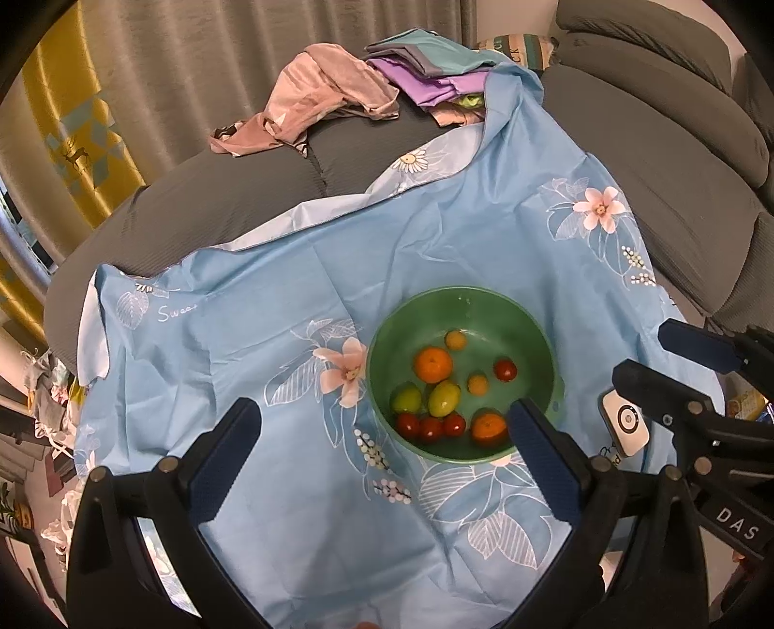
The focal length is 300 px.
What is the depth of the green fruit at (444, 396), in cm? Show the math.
Real span ≈ 4.4 cm
Edge pixels: (434, 416), (452, 382)
Span in pixels = √((452 − 434)² + (416 − 382)²) = 38 px
Distance from the camera = focal length × real span / span in pixels = 300 × 4.4 / 38 = 34.7 cm
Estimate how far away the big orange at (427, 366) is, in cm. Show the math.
Real span ≈ 4.6 cm
Edge pixels: (415, 373), (449, 356)
Span in pixels = √((449 − 415)² + (373 − 356)²) = 38 px
Distance from the camera = focal length × real span / span in pixels = 300 × 4.6 / 38 = 36.3 cm
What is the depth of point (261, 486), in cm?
30.8
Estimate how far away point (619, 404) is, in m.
0.298
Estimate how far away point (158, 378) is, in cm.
38.9
